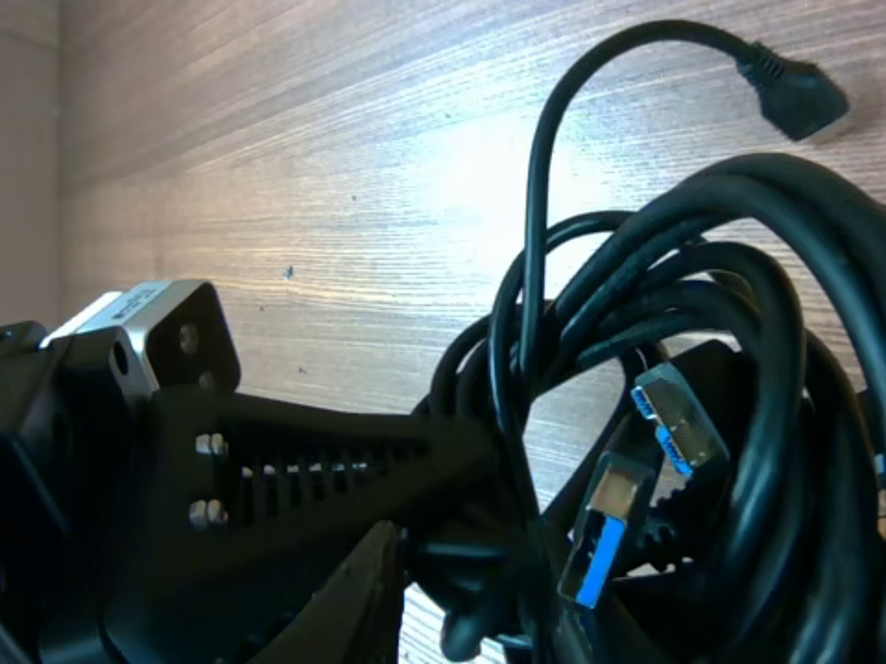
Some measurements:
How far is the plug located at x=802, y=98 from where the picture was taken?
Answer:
20.6 cm
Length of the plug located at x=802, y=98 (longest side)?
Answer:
3.9 cm
